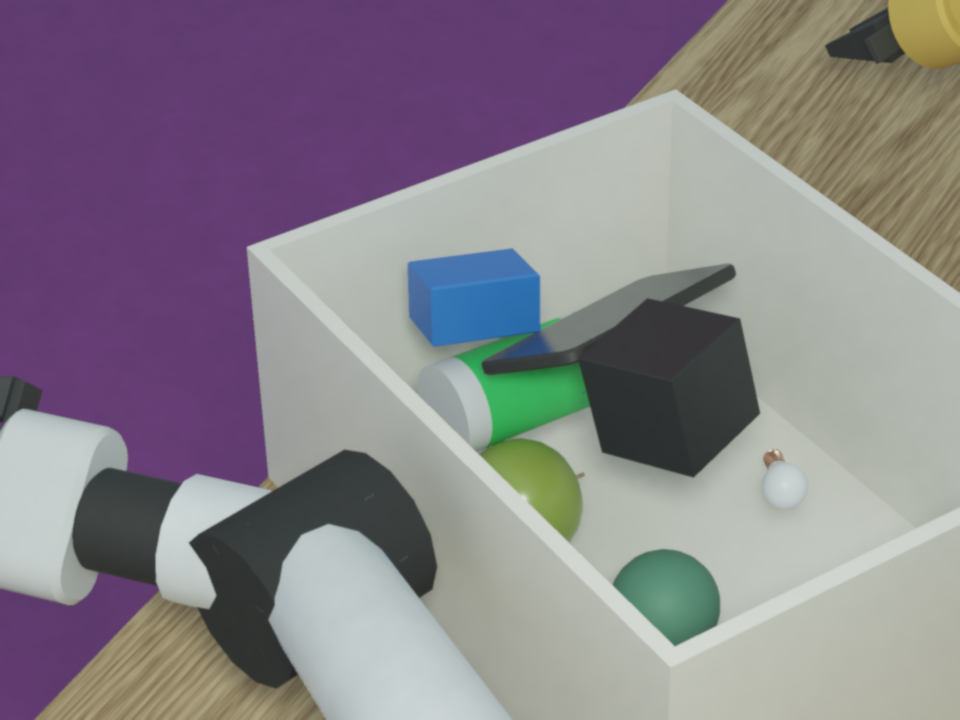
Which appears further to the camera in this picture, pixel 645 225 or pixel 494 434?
pixel 645 225

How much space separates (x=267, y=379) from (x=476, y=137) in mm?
2091

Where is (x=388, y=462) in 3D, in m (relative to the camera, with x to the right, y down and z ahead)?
(-0.049, 0.055, 1.276)

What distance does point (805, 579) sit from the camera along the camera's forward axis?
136.2cm

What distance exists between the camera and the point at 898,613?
45.60 inches

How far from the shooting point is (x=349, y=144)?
3.442m

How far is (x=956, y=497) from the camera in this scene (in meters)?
1.349

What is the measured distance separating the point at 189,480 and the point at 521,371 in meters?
0.200

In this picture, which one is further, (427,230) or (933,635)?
(427,230)

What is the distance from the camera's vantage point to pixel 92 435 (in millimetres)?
1222

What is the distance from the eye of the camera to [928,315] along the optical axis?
131.2 centimetres

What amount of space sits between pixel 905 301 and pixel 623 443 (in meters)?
0.182

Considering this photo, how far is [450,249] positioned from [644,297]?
13.3 cm

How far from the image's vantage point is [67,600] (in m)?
1.227

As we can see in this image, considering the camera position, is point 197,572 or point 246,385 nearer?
point 197,572

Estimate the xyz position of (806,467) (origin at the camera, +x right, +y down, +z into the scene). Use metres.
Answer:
(0.197, 0.065, 1.440)

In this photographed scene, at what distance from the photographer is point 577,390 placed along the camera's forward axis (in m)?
1.372
